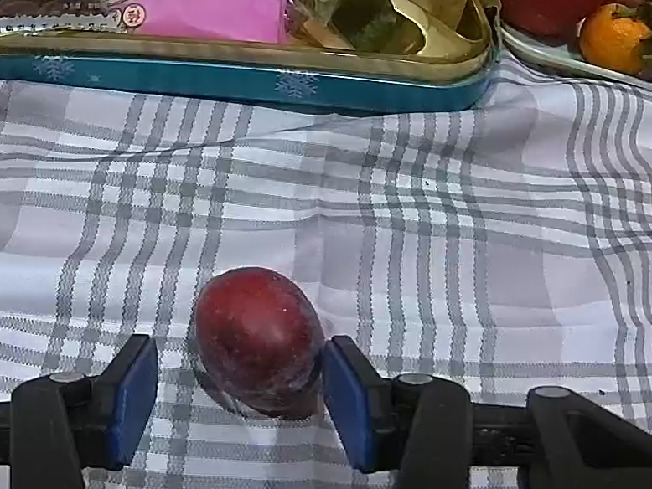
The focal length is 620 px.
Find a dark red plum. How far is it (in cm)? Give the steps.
Pixel: (258, 354)
Opposite edges: (246, 408), (268, 269)
Size in pixels = √((268 - 246)² + (408 - 269)²) = 141 px
Real size ≈ 4.0 cm
Distance from the camera = focal length × real size / size in pixels = 620 × 4.0 / 141 = 17.6 cm
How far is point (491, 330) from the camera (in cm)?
19.6
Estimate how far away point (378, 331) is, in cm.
19.5
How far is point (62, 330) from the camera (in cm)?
18.7
